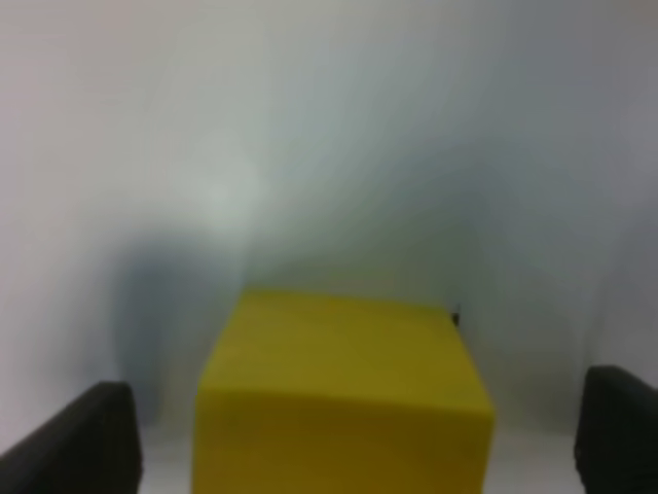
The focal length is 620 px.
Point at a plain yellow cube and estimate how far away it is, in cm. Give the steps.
Pixel: (338, 401)
Edge pixels: (197, 391), (486, 391)
Apparent size = 486 - 197 = 289 px
Physical size ≈ 4.3 cm
Distance from the camera = focal length · physical size / apparent size = 620 · 4.3 / 289 = 9.2 cm
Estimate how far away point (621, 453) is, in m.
0.10
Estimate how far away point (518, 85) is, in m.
0.11
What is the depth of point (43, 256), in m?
0.12
